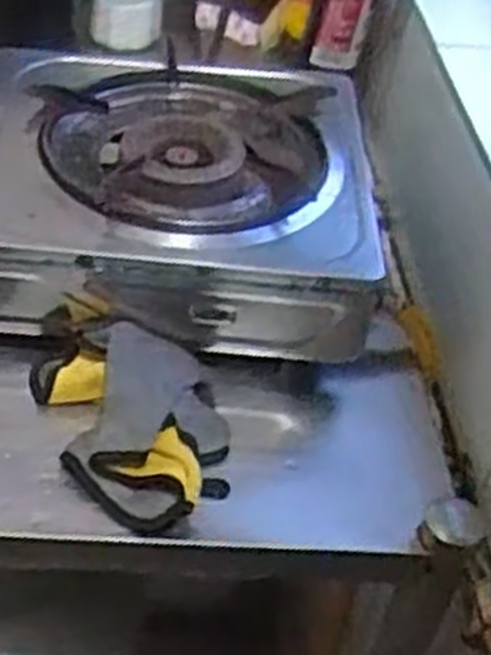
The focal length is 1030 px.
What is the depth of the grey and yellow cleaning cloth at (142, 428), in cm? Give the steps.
Opposite edges: (66, 292), (171, 527)
Real size ≈ 18.2 cm
Apparent size = √((171 - 66)² + (527 - 292)²) = 257 px
Distance = focal length · real size / apparent size = 1030 · 18.2 / 257 = 72.9 cm
